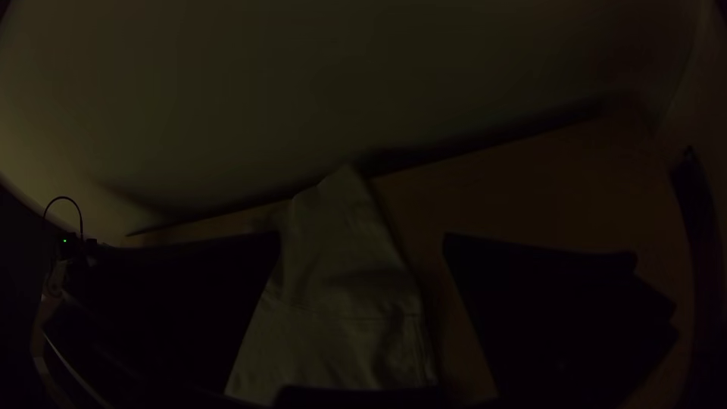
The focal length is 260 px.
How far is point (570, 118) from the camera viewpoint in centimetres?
24.0

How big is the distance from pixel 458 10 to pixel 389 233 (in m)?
0.202

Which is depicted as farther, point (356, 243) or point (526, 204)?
point (356, 243)

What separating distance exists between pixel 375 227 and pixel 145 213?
1.676 ft

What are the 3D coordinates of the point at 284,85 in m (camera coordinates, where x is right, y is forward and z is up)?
(-0.065, 0.204, 0.073)

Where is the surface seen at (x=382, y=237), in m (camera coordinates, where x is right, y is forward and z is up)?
(0.019, 0.243, -0.062)

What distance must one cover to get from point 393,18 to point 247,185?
28.5 centimetres

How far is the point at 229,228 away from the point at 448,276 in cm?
29.7

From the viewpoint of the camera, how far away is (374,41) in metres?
0.175

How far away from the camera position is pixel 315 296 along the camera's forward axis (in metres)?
0.241

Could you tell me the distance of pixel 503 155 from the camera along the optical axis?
9.07 inches

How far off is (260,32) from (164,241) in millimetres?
472

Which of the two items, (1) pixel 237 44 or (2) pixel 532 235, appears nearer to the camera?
(1) pixel 237 44

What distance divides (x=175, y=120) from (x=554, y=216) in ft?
1.249

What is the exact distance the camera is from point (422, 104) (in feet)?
0.776

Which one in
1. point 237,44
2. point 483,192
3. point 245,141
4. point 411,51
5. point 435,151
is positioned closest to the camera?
point 237,44

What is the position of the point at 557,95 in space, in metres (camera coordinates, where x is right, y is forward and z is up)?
(0.222, 0.225, 0.088)

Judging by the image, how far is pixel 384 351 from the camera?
0.191m

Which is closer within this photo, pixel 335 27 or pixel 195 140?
pixel 335 27

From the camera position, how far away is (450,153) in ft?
0.973

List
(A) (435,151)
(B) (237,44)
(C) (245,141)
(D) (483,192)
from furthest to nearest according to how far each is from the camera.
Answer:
(A) (435,151) > (C) (245,141) > (D) (483,192) > (B) (237,44)

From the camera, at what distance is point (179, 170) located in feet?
0.964

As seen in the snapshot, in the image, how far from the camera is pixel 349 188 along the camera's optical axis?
0.284 meters
